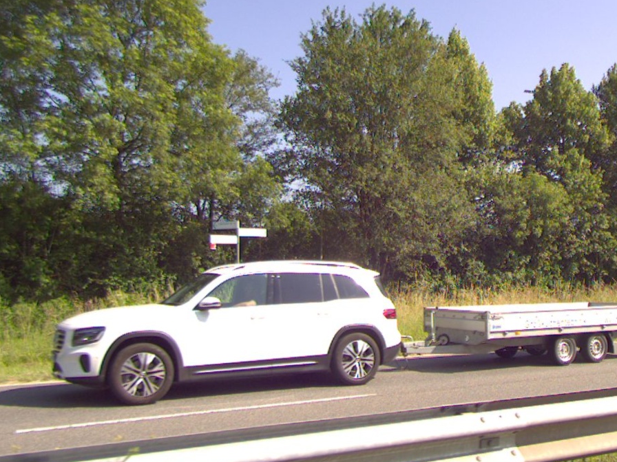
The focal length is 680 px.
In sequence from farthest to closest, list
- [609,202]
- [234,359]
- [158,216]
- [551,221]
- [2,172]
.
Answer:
[609,202], [551,221], [158,216], [2,172], [234,359]

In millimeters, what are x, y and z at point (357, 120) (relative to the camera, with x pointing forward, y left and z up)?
(27683, -2041, 4306)

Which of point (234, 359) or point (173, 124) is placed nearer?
point (234, 359)

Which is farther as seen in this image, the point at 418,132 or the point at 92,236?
the point at 418,132

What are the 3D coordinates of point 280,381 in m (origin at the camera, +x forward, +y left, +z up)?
(9.75, 0.38, -2.07)

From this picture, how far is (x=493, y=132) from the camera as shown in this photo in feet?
109

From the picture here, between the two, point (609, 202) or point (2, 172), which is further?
point (609, 202)

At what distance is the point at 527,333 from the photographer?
10967 millimetres

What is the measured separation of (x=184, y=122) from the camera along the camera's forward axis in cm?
2432

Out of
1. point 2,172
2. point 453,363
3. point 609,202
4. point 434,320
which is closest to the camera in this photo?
point 434,320

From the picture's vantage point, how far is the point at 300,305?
9080mm

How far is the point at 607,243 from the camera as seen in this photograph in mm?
30831

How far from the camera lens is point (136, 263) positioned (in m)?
23.9

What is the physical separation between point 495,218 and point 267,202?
42.0ft

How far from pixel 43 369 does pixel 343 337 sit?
504cm

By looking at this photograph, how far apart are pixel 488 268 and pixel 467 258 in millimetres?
1543

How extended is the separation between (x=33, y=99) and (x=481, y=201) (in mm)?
18057

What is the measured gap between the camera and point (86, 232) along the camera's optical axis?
78.1 ft

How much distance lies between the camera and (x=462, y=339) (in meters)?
9.96

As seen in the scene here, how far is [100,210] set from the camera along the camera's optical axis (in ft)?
81.6

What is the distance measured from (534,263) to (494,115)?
8957 mm

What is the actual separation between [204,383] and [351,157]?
18.5m

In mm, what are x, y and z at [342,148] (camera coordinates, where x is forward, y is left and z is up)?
(26082, -1354, 3033)
